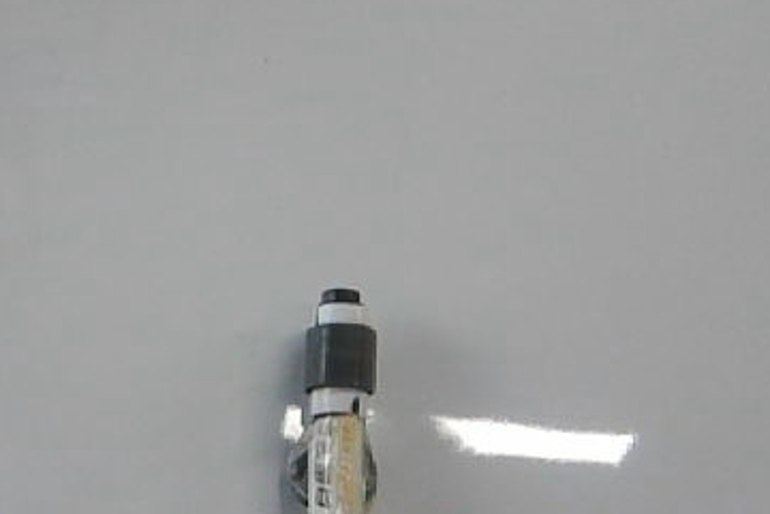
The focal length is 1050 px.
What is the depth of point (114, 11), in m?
0.375
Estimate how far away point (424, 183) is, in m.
0.373
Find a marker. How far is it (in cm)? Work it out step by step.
Location: (334, 440)
Endpoints: (289, 461), (375, 461)
Span in pixels = 375 - 289 = 86 px
Physical span ≈ 2.8 cm
Distance = focal length × physical span / span in pixels = 1050 × 2.8 / 86 = 34.2 cm
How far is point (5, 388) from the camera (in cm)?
36.0
